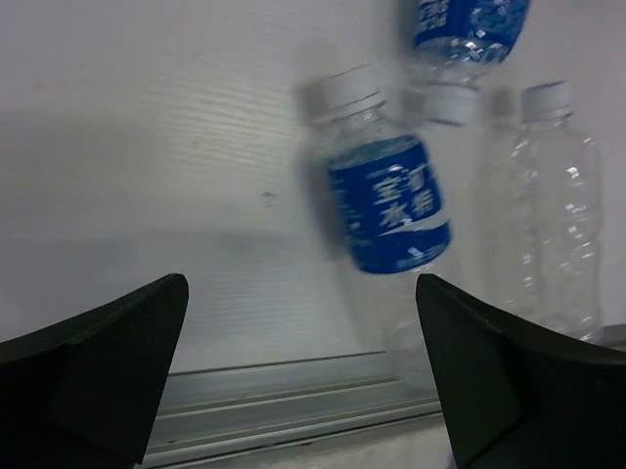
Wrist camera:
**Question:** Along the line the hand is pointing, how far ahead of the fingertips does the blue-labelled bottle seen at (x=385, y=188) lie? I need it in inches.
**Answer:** Approximately 2.7 inches.

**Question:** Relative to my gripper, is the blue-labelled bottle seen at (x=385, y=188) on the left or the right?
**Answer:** Should be right.

